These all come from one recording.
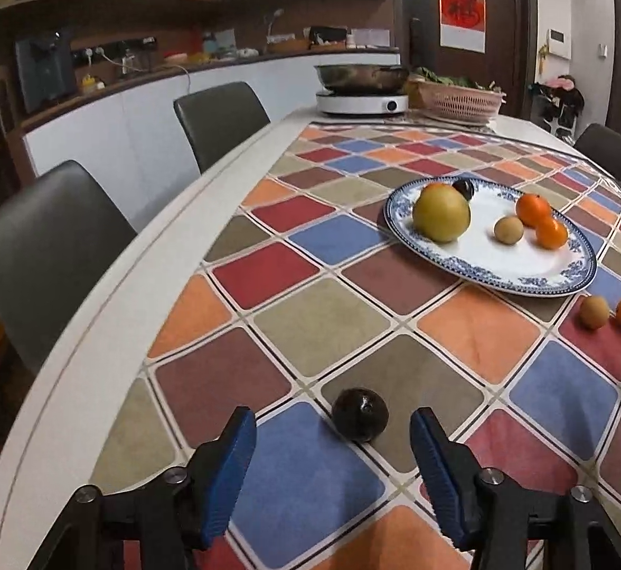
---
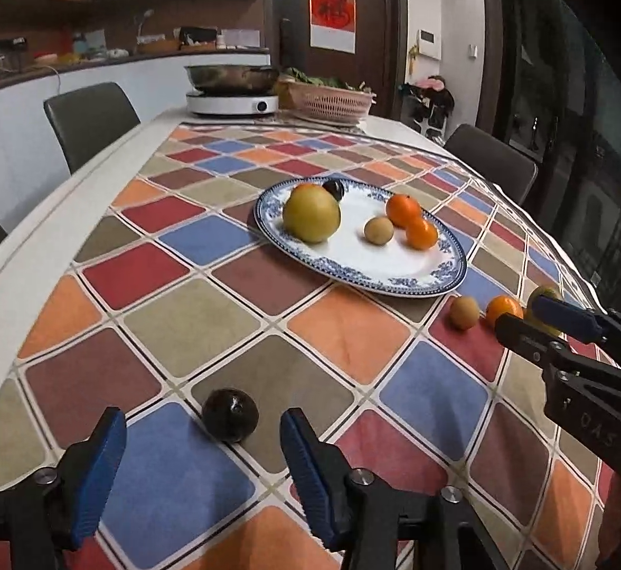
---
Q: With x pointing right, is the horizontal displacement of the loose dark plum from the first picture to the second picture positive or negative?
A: negative
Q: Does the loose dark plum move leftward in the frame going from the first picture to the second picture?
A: yes
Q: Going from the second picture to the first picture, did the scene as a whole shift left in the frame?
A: no
